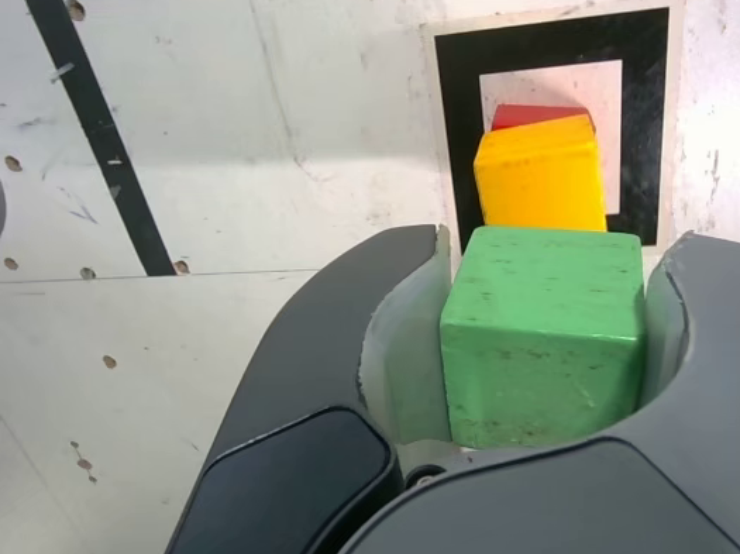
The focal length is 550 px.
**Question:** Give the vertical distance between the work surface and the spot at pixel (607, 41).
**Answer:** 0.0 cm

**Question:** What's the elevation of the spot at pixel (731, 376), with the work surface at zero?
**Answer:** 20.0 cm

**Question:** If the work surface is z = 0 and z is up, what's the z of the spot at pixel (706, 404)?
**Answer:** 20.5 cm

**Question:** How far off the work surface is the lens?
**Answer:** 25.9 cm

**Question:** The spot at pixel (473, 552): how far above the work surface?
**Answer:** 22.5 cm

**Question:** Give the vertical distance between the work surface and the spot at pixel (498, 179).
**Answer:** 8.0 cm

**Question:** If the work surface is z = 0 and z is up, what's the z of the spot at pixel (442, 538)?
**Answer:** 22.4 cm

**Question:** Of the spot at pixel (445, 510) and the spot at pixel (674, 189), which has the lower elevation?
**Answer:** the spot at pixel (674, 189)

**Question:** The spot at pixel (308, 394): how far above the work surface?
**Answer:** 20.2 cm

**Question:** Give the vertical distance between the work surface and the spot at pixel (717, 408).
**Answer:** 20.6 cm

